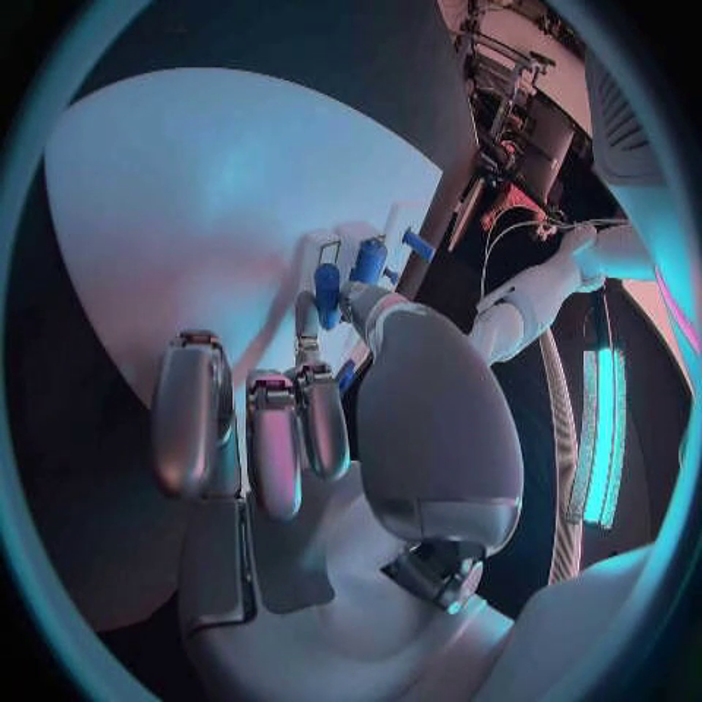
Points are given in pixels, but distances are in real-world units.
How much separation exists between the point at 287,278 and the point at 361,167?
0.079m

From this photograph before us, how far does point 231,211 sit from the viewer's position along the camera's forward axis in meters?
0.066

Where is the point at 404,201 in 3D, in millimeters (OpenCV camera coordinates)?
(65, -132, 188)

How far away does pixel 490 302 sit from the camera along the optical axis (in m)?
0.313

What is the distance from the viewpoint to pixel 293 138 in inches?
2.60

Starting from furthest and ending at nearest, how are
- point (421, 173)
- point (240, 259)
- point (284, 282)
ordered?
point (421, 173), point (284, 282), point (240, 259)

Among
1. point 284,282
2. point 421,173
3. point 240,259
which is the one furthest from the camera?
point 421,173

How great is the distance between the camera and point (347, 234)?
0.408ft

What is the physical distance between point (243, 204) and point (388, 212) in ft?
0.486

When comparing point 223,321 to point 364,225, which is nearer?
point 223,321

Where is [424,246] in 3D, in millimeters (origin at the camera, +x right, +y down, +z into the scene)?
(98, -103, 220)

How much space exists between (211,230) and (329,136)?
0.070 meters

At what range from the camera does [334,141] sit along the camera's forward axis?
0.082 metres

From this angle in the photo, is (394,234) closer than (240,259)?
No

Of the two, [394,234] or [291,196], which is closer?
[291,196]

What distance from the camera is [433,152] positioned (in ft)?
0.586

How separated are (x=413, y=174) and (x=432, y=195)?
116 millimetres

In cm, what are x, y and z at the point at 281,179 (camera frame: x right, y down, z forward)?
(-2.9, -6.3, 7.5)

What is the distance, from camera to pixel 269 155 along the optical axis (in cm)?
6.4

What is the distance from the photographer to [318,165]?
86mm

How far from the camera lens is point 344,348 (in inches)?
11.44

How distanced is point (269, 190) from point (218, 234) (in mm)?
28

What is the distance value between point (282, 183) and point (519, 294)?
0.416m
